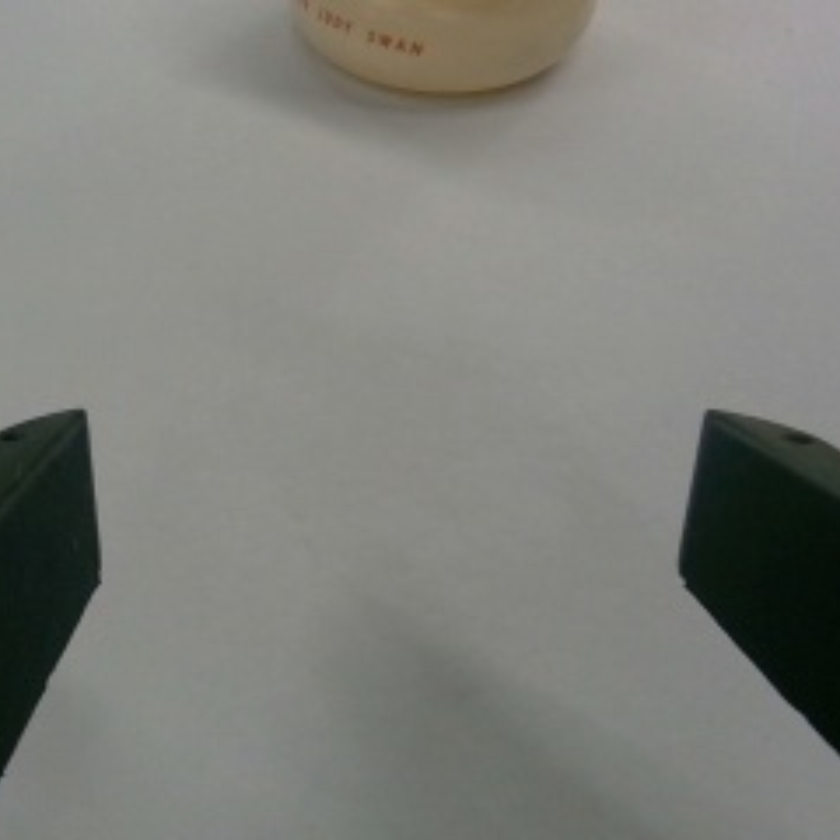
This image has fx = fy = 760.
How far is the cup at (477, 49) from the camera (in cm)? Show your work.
Real size: about 8.0 cm
Endpoints: (316, 49), (568, 49)
Size in pixels = 568 - 316 = 252 px
Distance = focal length * real size / size in pixels = 760 * 8.0 / 252 = 24.1 cm
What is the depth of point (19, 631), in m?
0.075
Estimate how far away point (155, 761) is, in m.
0.132
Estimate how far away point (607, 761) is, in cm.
13.3
